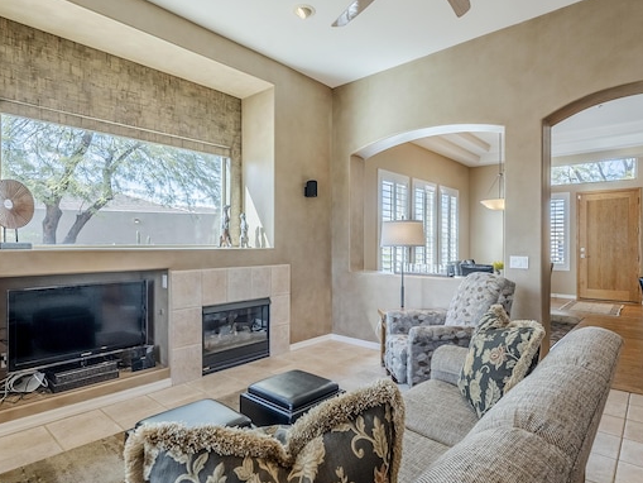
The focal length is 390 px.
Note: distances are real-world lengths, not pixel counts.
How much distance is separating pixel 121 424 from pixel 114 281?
1.27m

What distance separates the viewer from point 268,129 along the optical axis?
4.92 m

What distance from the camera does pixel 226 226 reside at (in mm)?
4797

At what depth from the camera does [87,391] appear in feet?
11.1

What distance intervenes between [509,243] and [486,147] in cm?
552

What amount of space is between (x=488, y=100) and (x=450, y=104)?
1.39 ft

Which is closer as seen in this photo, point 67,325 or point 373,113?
point 67,325

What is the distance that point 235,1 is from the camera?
11.9 feet

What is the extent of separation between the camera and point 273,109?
15.9ft

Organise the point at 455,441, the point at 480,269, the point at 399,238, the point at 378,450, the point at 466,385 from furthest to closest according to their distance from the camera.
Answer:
the point at 480,269 > the point at 399,238 > the point at 466,385 > the point at 455,441 > the point at 378,450

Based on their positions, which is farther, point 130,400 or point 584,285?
point 584,285

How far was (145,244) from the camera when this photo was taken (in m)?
4.36

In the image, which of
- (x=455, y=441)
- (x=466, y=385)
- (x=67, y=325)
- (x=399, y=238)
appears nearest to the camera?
(x=455, y=441)

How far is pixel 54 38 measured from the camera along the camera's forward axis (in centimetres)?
376

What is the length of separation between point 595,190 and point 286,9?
786cm

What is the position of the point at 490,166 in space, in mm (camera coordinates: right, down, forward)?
(4227, -1870, 9510)

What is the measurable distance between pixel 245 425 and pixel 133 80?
12.6 feet

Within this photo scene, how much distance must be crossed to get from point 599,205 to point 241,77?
7.97 meters

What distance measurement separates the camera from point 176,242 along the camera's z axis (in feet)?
15.2

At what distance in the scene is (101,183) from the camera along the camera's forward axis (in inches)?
160

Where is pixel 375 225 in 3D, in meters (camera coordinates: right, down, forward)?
(0.91, -0.26, 6.37)

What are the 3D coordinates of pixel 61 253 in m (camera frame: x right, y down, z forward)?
(-2.07, 0.10, 3.19)

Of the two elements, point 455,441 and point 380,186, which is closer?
point 455,441
